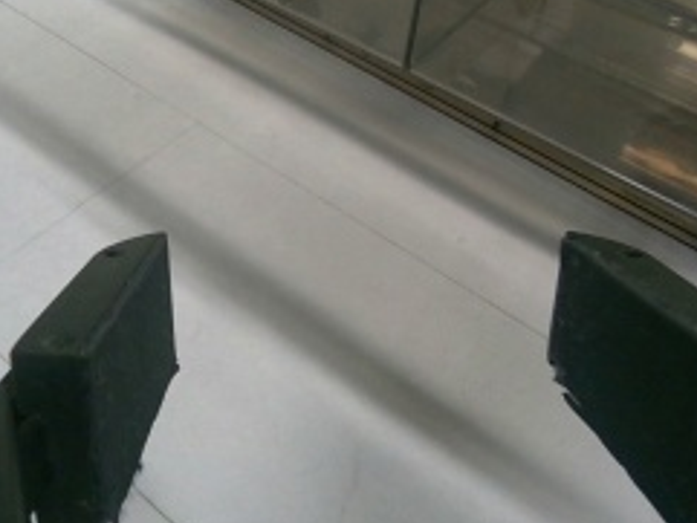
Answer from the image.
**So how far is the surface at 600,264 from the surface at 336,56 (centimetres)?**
16.6 cm.

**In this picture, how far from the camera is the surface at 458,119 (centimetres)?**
21.5 cm.

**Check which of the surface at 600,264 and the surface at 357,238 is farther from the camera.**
The surface at 357,238.

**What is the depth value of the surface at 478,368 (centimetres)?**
16.2 cm.

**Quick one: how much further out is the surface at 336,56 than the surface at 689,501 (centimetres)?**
15.7 cm.

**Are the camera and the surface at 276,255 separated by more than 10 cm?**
Yep.

